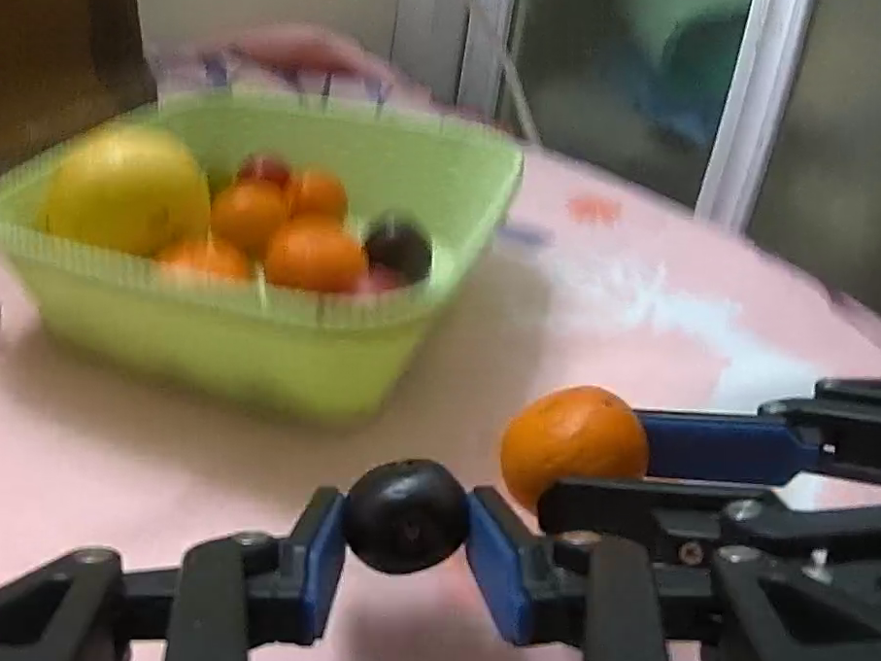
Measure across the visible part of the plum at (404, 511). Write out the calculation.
Physical span ≈ 2.4 cm
Edge pixels: (400, 461), (410, 573)
Span in the image = √((410 - 400)² + (573 - 461)²) = 112 px
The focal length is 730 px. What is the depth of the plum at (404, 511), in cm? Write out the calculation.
Depth = focal length · physical span / span in the image = 730 · 2.4 / 112 = 15.6 cm
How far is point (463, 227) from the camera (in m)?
0.306
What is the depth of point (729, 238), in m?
0.380
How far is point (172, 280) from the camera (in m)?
0.179
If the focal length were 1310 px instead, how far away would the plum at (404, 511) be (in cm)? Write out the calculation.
Depth = focal length · physical span / span in the image = 1310 · 2.4 / 112 = 28.1 cm
